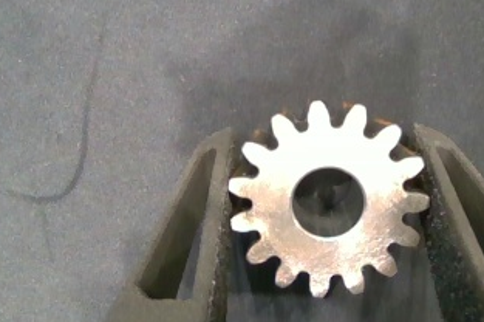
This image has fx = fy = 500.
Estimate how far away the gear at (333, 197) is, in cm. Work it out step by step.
True span: about 3.5 cm
Opposite edges: (253, 201), (423, 194)
Apparent span = sqrt((423 - 253)^2 + (201 - 194)^2) = 170 px
Depth = focal length * true span / apparent span = 500 * 3.5 / 170 = 10.3 cm
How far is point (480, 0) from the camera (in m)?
0.12
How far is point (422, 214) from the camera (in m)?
0.11
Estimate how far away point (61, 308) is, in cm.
13.7
